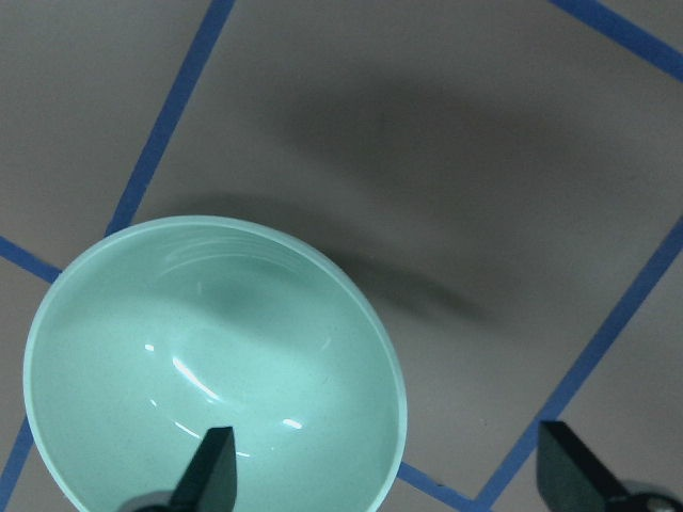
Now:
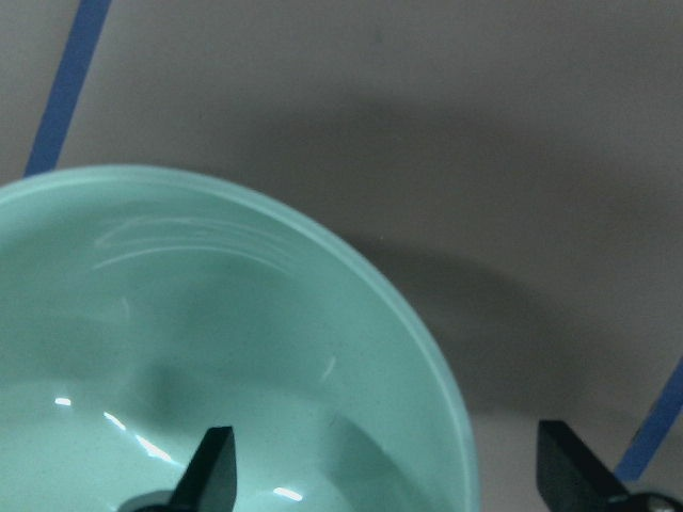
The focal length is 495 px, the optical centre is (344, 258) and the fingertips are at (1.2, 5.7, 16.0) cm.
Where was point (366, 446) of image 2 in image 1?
[347, 399]
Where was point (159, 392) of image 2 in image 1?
[207, 347]
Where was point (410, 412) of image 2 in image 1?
[371, 383]
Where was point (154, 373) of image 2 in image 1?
[205, 335]
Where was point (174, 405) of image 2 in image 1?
[216, 357]
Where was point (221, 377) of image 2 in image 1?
[250, 342]
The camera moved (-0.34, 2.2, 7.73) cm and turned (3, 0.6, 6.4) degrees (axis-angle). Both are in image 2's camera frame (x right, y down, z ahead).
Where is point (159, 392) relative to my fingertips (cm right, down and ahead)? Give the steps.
In image 1: (207, 347)
Lens distortion: small
Corrected for the turn = (207, 347) rotated by (-3, -0.6, -6.4) degrees = (212, 390)
Parallax in x = 212 − 159 = 53 px
Pixels from centre = 212 − 344 = -132 px
Depth = (focal length × move right − pixels from centre × move ahead) / parallax = (495 × (-0.34) − (-132) × 7.73) / 53 = (-168.3 − (-1020.36)) / 53 = 852.06 / 53 = 16.1 cm
Right of the camera = (x − centre x) × depth / focal length = (159 − 344) × 16.1 / 495 = -6.0 cm
Down from the camera = (y − centre y) × depth / focal length = (392 − 258) × 16.1 / 495 = 4.4 cm
From the fingertips = (right, down, depth) − fingertips = (-6.0, 4.4, 16.1) − (1.2, 5.7, 16.0) = (-7.2, -1.3, 0.1) cm
Is that point where the fingertips would close? no
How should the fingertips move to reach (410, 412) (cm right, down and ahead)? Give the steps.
In image 1: (371, 383)
Lens distortion: small
Corrected for the turn = (371, 383) rotated by (-3, -0.6, -6.4) degrees = (382, 407)
Parallax in x = 382 − 410 = -28 px
Pixels from centre = 382 − 344 = 38 px
Depth = (focal length × move right − pixels from centre × move ahead) / parallax = (495 × (-0.34) − 38 × 7.73) / (-28) = (-168.3 − 293.74) / (-28) = -462.04 / (-28) = 16.5 cm
Right of the camera = (x − centre x) × depth / focal length = (410 − 344) × 16.5 / 495 = 2.2 cm
Down from the camera = (y − centre y) × depth / focal length = (412 − 258) × 16.5 / 495 = 5.1 cm
From the fingertips = (right, down, depth) − fingertips = (2.2, 5.1, 16.5) − (1.2, 5.7, 16.0) = (1.0, -0.6, 0.5) cm
Is that point where the fingertips would close? maybe
